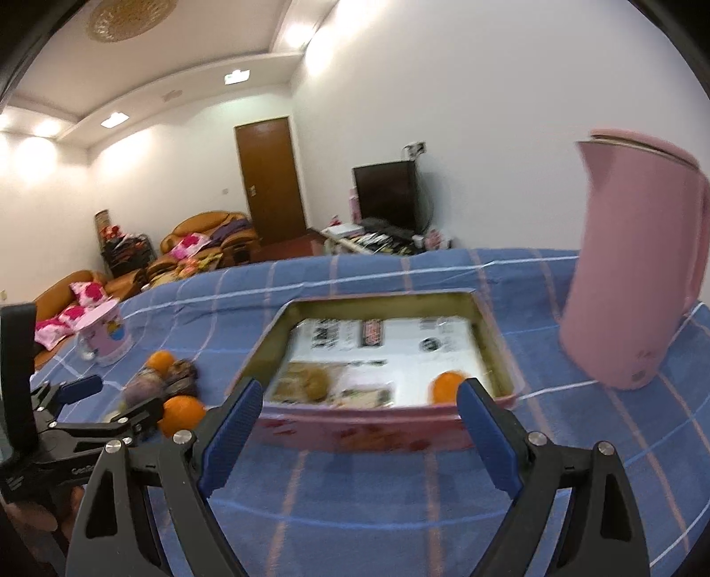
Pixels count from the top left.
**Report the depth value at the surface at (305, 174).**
about 3.79 m

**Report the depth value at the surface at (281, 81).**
about 3.15 m

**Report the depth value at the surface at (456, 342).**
about 0.26 m

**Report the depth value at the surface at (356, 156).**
about 2.18 m

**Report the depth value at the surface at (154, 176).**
about 2.95 m

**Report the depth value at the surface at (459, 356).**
about 0.24 m

